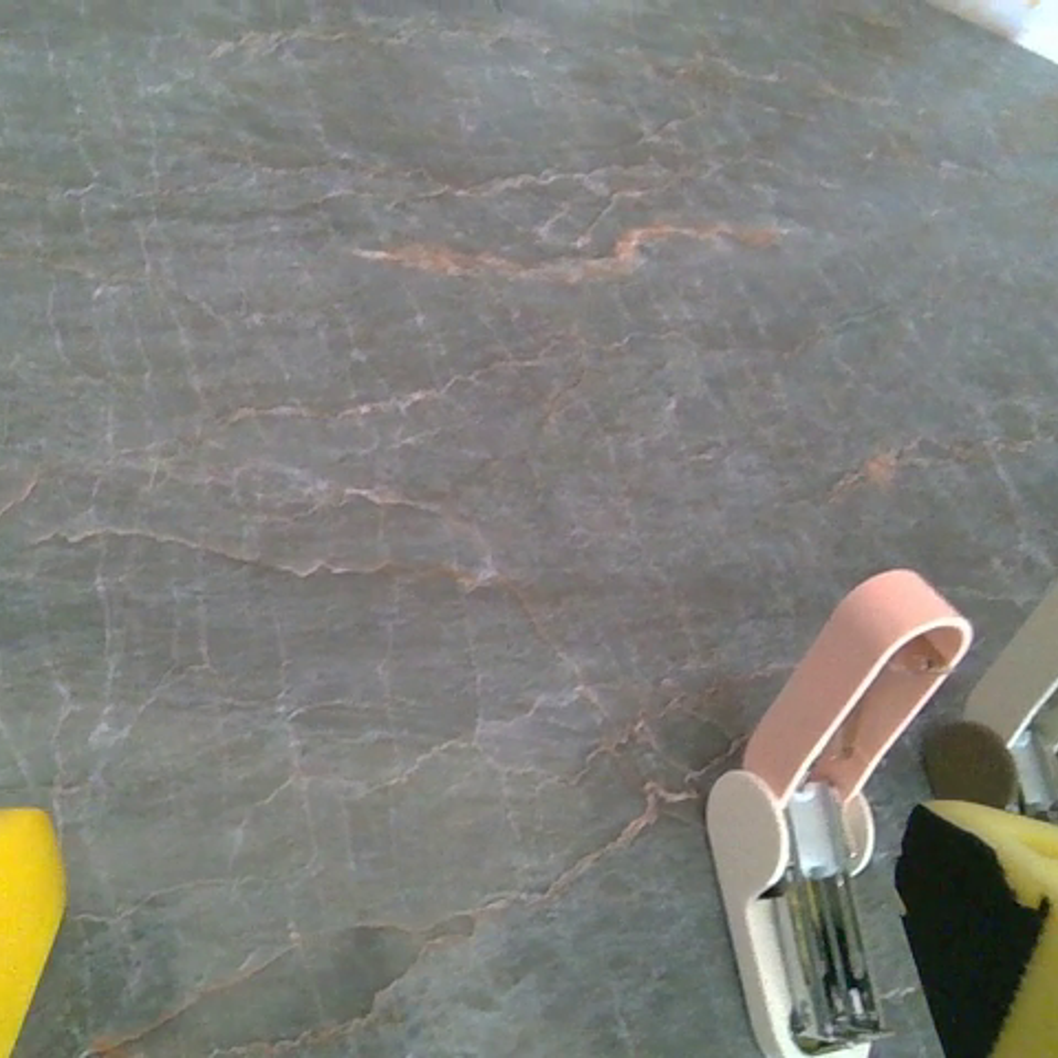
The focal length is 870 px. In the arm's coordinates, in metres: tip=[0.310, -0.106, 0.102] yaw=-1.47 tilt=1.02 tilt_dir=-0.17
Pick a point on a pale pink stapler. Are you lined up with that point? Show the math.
Pale pink stapler: pixel (787, 816)
Where the gripper would land, going straight down: (296, 921)
Error right in the picture ≈ 0.102 m
Error up in the picture ≈ 0.022 m
Picture right, in the arm's axes = (cos(yaw), sin(yaw)) = (cos(-1.47), sin(-1.47)) = (0.101, -0.995)
Picture up, in the arm's axes = (-sin(yaw), cos(yaw)) = (0.995, 0.101)
Move = error right * picture right + error up * picture up = 0.102 * (0.101, -0.995) + 0.022 * (0.995, 0.101) = (0.032, -0.099) m
Target = tip + move = (0.310, -0.106) + (0.032, -0.099) = (0.342, -0.205) m
Distance to move = sqrt(0.032^2 + (-0.099)^2) = 0.104 m
Lined up (within 0.02 m)? 0.104 >= 0.02, so no
